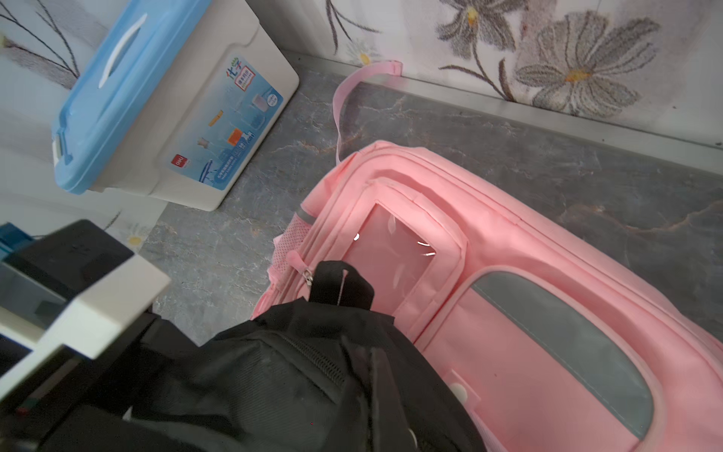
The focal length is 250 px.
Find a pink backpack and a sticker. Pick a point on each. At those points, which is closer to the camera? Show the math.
Pink backpack: at (573, 363), depth ≈ 14.9 cm
Sticker: at (234, 109), depth ≈ 38.5 cm
Comparison: 14.9 < 38.5
Closer to the camera: pink backpack
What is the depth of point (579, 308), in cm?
15.3
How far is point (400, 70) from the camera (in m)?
0.367
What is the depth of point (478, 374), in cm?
17.1
